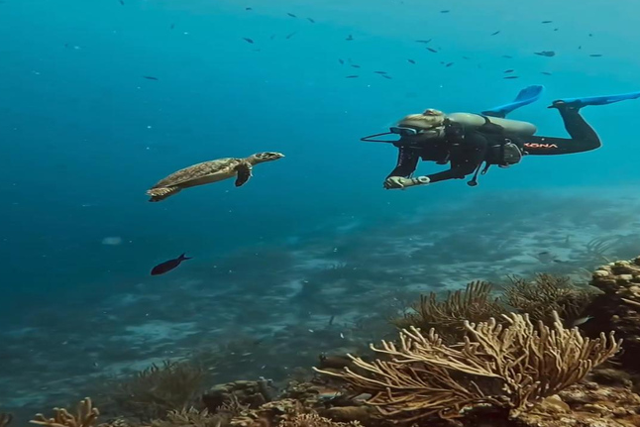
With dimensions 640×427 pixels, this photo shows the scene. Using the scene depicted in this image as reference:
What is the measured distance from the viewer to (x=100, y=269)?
28062mm

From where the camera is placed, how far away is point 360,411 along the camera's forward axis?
3.30 m

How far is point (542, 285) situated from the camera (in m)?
4.76

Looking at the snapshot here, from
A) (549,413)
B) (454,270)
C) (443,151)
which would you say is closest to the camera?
(549,413)

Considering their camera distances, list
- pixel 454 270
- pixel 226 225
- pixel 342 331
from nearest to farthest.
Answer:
pixel 342 331 < pixel 454 270 < pixel 226 225

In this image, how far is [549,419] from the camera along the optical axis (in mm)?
2212

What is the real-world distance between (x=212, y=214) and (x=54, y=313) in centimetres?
3137

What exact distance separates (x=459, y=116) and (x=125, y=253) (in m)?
33.9

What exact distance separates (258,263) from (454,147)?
48.3 feet

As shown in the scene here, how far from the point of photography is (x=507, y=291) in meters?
5.75

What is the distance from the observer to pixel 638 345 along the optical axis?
10.9 feet

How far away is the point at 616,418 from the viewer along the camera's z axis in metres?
2.33

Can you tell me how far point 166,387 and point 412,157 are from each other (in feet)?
16.1

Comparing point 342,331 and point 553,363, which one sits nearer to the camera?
point 553,363

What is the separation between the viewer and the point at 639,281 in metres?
3.75

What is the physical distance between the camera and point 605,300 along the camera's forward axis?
392 cm

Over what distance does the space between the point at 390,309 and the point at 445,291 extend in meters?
1.90

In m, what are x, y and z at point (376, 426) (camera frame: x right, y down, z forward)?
(0.37, 1.38, 2.91)

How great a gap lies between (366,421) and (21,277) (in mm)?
30431

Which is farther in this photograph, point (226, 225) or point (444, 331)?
point (226, 225)

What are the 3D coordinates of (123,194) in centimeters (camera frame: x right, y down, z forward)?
(-3154, -304, 7143)

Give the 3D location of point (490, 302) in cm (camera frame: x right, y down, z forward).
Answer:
(210, 110, 547)

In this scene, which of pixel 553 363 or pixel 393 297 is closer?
pixel 553 363
